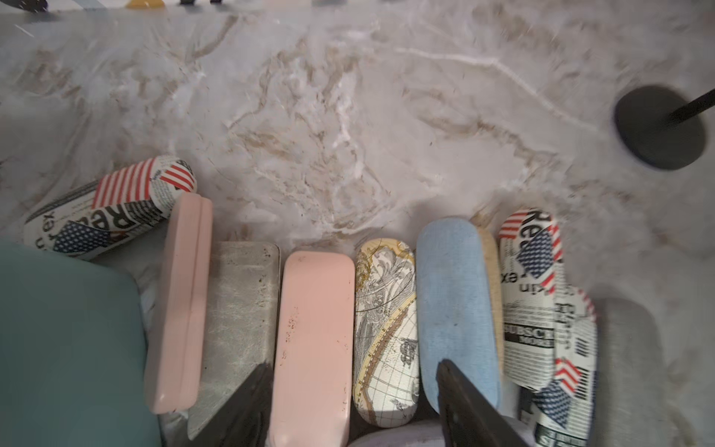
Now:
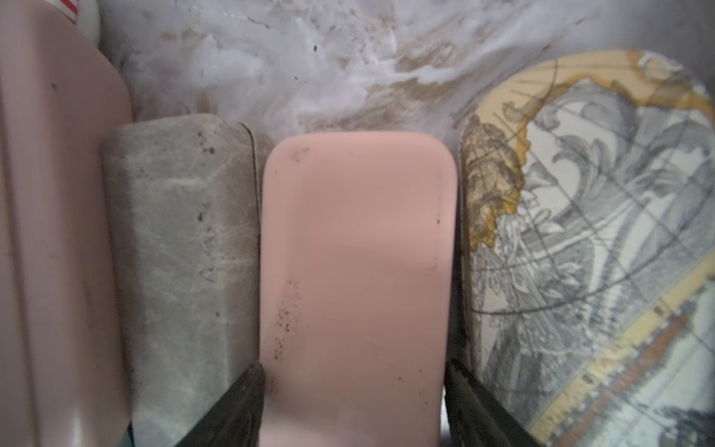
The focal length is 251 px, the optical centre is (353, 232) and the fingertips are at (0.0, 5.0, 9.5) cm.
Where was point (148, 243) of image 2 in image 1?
[228, 292]
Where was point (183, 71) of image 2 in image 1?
[235, 214]
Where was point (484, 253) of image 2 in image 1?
[359, 291]
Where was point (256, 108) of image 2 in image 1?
[272, 234]
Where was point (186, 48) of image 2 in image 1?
[238, 205]
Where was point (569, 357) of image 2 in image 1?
[379, 323]
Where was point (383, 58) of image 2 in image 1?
[328, 222]
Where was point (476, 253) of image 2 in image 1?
[357, 292]
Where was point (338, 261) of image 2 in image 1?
[314, 298]
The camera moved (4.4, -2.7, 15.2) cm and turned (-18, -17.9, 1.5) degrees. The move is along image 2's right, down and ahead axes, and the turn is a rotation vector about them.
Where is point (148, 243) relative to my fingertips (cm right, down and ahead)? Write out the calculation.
Same point in image 1: (228, 292)
Lens distortion: small
Corrected for the turn = (228, 292) rotated by (18, 17.9, -1.5) degrees = (318, 212)
Parallax in x = 318 − 148 = 170 px
Pixels from centre = 318 − 353 = -35 px
Depth = (focal length × move right − pixels from centre × move ahead) / parallax = (251 × 4.4 − (-35) × 15.2) / 170 = (1104.4 − (-532)) / 170 = 1636.4 / 170 = 9.6 cm
Right of the camera = (x − centre x) × depth / focal length = (148 − 353) × 9.6 / 251 = -7.8 cm
Down from the camera = (y − centre y) × depth / focal length = (243 − 232) × 9.6 / 251 = 0.4 cm
Offset = (right, down, depth) − fingertips = (-7.8, 0.4, 9.6) − (0.0, 5.0, 9.5) = (-7.8, -4.6, 0.1) cm
Would closing now pinch that exact spot? no
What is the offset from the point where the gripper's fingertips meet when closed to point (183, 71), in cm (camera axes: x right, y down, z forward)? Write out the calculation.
Same point in image 1: (235, 214)
Lens distortion: small
Corrected for the turn = (235, 214) rotated by (18, 17.9, -1.5) degrees = (315, 137)
Parallax in x = 315 − 183 = 132 px
Pixels from centre = 315 − 353 = -38 px
Depth = (focal length × move right − pixels from centre × move ahead) / parallax = (251 × 4.4 − (-38) × 15.2) / 132 = (1104.4 − (-577.6)) / 132 = 1682 / 132 = 12.7 cm
Right of the camera ≈ -8.6 cm
Down from the camera ≈ -7.6 cm
Offset = (right, down, depth) − fingertips = (-8.6, -7.6, 12.7) − (0.0, 5.0, 9.5) = (-8.6, -12.6, 3.2) cm
Would closing now pinch that exact spot? no
